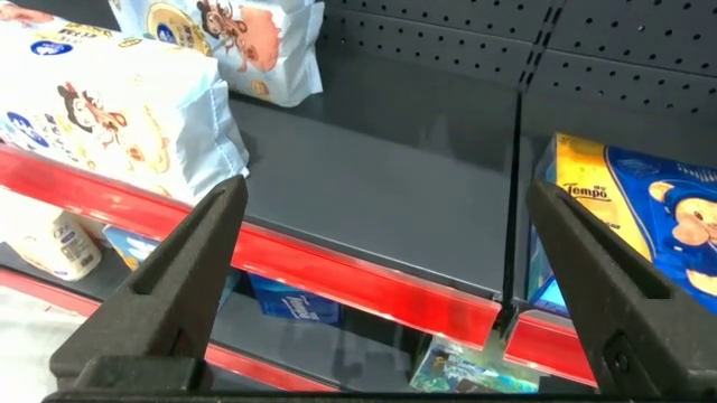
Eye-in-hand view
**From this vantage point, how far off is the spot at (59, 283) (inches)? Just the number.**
27.9

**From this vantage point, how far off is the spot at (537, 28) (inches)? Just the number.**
15.9

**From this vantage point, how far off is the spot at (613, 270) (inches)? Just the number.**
3.3

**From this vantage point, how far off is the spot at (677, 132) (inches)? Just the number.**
15.9

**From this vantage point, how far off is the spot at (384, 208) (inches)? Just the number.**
12.5

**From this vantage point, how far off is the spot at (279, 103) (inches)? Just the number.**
15.5

